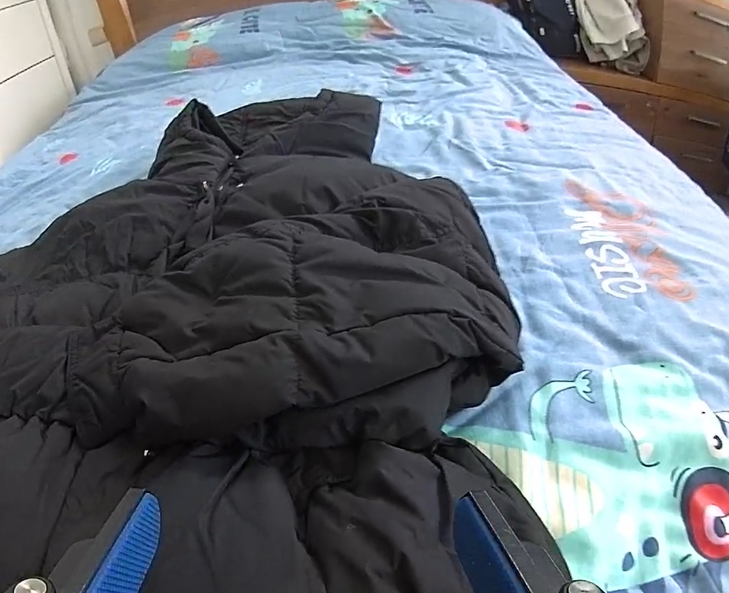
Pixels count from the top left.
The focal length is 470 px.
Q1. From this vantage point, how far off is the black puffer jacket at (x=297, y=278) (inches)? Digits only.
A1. 12

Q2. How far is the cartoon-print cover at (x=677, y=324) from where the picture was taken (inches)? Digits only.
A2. 14

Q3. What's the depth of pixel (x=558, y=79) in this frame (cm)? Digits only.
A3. 96

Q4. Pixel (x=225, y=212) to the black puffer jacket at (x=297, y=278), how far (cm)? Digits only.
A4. 18

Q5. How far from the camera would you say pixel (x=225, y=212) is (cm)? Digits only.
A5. 44

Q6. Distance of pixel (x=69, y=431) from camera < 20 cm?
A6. nope

